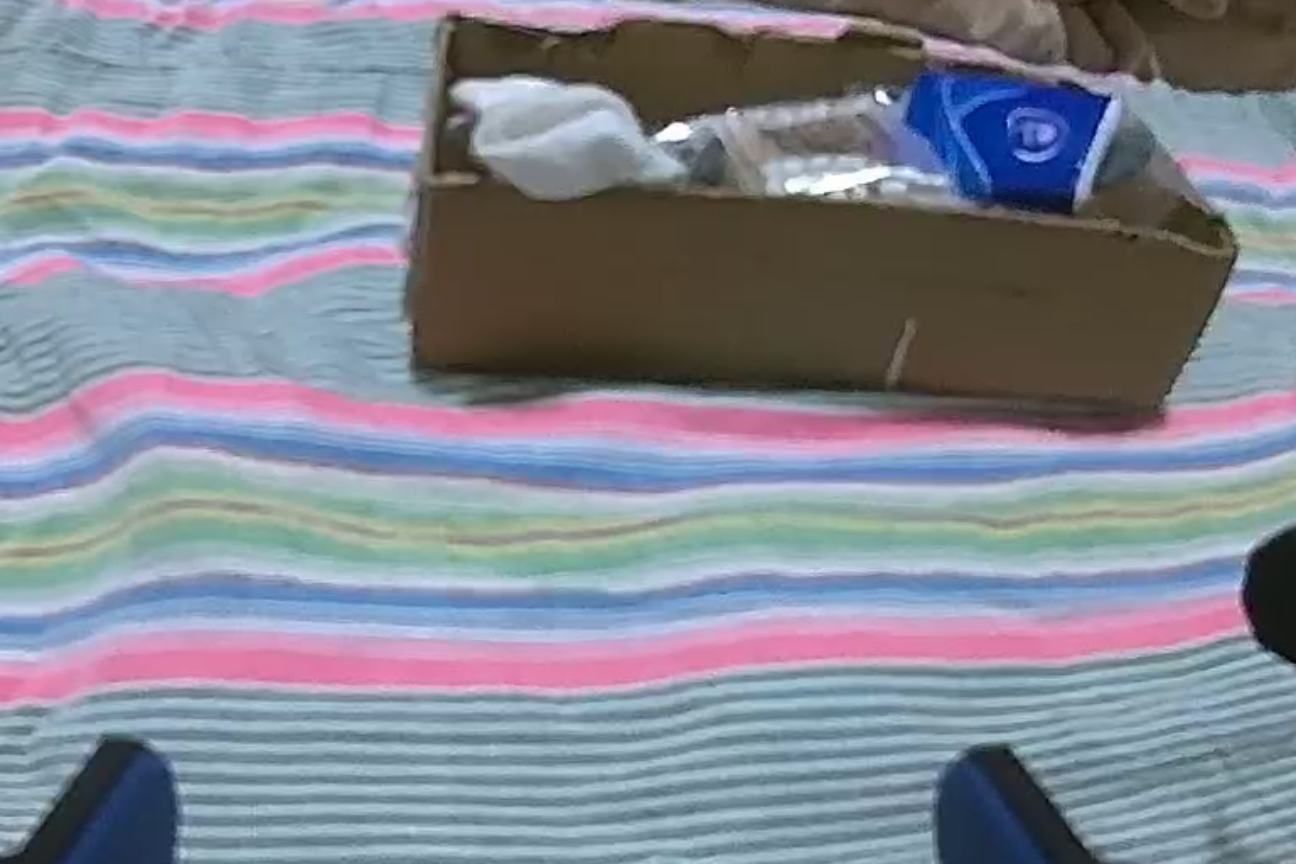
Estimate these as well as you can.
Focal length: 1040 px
Input: So that the arms' paths don't cross, which object should the right-hand arm in the image handle, the white sock at (565,135) or the blue packet at (1012,135)?
1: the blue packet
2: the white sock
Output: 1: the blue packet
Input: If you cut the photo in half but wanted to keep the blue packet at (1012,135), which half would you keep, right or left?
1: left
2: right
Output: 2: right
